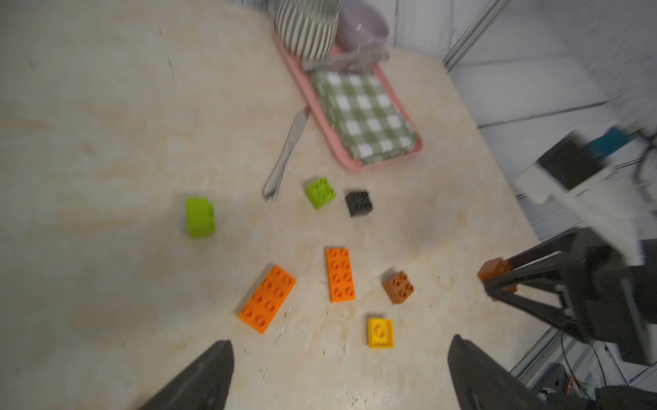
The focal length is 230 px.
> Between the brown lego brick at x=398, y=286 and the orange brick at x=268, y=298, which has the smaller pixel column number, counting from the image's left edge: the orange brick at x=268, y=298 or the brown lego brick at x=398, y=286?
The orange brick
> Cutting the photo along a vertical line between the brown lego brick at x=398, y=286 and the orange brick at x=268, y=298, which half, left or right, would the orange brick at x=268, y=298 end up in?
Left
